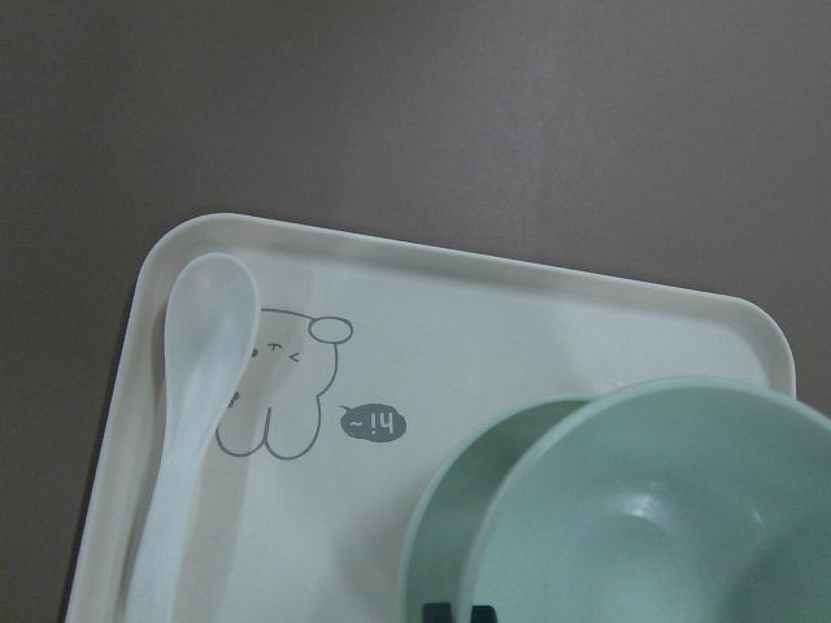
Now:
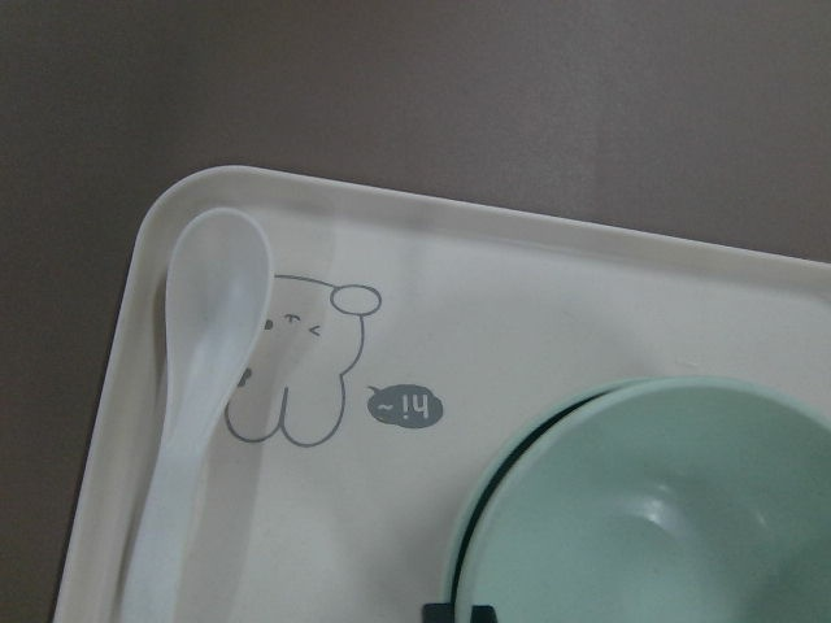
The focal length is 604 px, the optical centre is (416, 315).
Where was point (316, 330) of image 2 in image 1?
[295, 357]
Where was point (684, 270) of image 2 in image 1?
[614, 302]
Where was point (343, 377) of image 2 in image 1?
[319, 397]
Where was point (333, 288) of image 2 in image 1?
[311, 320]
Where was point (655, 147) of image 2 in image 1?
[590, 194]
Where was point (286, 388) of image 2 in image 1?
[269, 408]
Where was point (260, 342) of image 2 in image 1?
[247, 368]
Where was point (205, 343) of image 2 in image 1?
[199, 370]
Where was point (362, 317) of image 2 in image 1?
[336, 345]
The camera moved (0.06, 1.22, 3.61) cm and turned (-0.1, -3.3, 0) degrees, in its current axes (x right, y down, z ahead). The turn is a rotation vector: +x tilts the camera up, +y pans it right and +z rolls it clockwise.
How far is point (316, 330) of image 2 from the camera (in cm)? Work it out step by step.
In image 1: (295, 357)
Lens distortion: small
With the camera's turn undone = (295, 357) rotated by (0.1, 3.3, 0) degrees = (331, 356)
Disparity in y = 356 - 330 = 26 px
Pixels from centre = 356 - 315 = 41 px
Depth = (focal length × move down - pixels from centre × move ahead) / disparity = (604 × 1.22 - 41 × 3.61) / 26 = (736.88 - 148.01) / 26 = 588.87 / 26 = 22.6 cm
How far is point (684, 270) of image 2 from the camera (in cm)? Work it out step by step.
In image 1: (614, 302)
Lens distortion: small
With the camera's turn undone = (614, 302) rotated by (0.1, 3.3, 0) degrees = (653, 301)
Disparity in x = 653 - 684 = -31 px
Pixels from centre = 653 - 416 = 237 px
Depth = (focal length × move right - pixels from centre × move ahead) / disparity = (604 × 0.06 - 237 × 3.61) / (-31) = (36.24 - 855.57) / (-31) = -819.33 / (-31) = 26.4 cm
